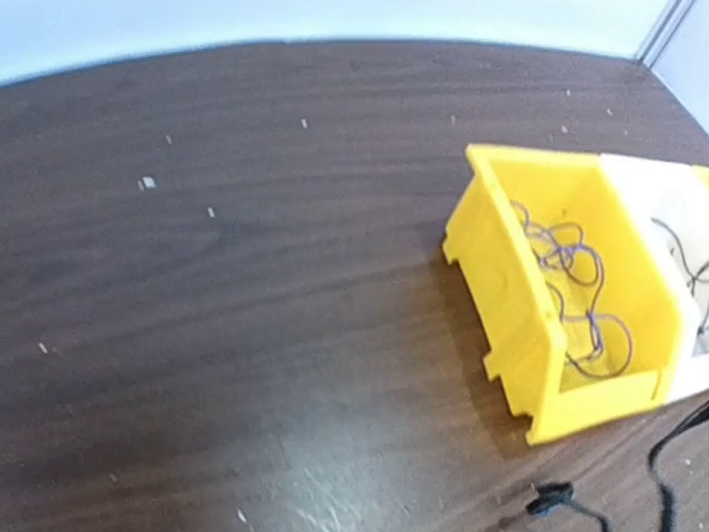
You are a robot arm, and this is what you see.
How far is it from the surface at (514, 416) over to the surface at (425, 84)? 33.3 centimeters.
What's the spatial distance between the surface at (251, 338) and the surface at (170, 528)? 11.9 centimeters.
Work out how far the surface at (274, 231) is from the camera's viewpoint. 34.6 centimeters.
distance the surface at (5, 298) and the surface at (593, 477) 39.7 centimeters.
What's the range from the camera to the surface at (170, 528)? 22.5 centimeters.
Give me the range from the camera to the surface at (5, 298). 27.3 centimeters.
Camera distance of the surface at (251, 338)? 29.7 centimeters.
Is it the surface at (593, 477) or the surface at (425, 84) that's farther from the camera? The surface at (425, 84).
